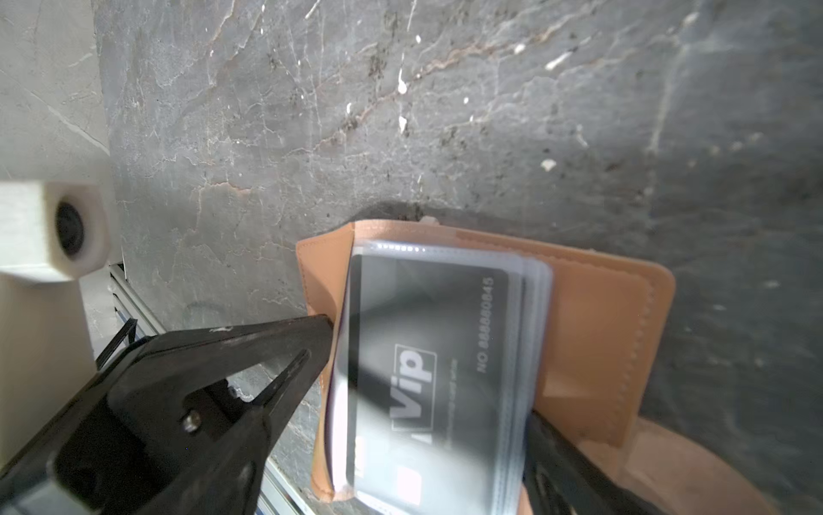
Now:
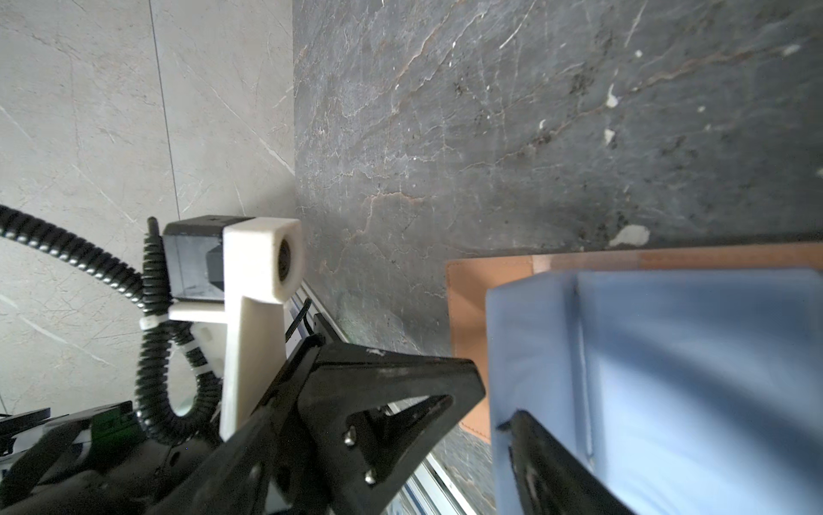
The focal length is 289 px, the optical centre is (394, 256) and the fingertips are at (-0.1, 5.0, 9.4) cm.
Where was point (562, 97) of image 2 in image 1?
[362, 79]
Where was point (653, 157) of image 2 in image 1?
[436, 147]
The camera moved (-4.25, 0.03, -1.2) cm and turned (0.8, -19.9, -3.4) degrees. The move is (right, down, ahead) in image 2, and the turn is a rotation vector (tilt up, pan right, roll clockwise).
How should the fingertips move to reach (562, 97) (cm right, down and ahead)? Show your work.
Same point in image 1: (362, 79)
Lens distortion: small
Without the rotation = (362, 79) rotated by (-0.8, 19.9, 3.4) degrees = (474, 81)
Shift in x = 474 - 562 = -88 px
Pixels from centre = 474 - 394 = 80 px
Depth = (focal length · move right - pixels from centre · move ahead) / shift = (289 · (-4.25) - 80 · (-1.2)) / (-88) = (-1228.25 - (-96)) / (-88) = -1132.25 / (-88) = 12.9 cm
Right of the camera ≈ 7.6 cm
Down from the camera ≈ -6.7 cm
From the fingertips = (right, down, depth) - fingertips = (7.6, -6.7, 12.9) - (-0.1, 5.0, 9.4) = (7.7, -11.7, 3.5) cm
Between the fingers? no
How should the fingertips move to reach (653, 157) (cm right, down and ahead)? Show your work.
Same point in image 1: (436, 147)
Lens distortion: small
Without the rotation = (436, 147) rotated by (-0.8, 19.9, 3.4) degrees = (556, 144)
Shift in x = 556 - 653 = -97 px
Pixels from centre = 556 - 394 = 162 px
Depth = (focal length · move right - pixels from centre · move ahead) / shift = (289 · (-4.25) - 162 · (-1.2)) / (-97) = (-1228.25 - (-194.4)) / (-97) = -1033.85 / (-97) = 10.7 cm
Right of the camera ≈ 9.7 cm
Down from the camera ≈ -3.4 cm
From the fingertips = (right, down, depth) - fingertips = (9.7, -3.4, 10.7) - (-0.1, 5.0, 9.4) = (9.8, -8.4, 1.3) cm
Between the fingers? no
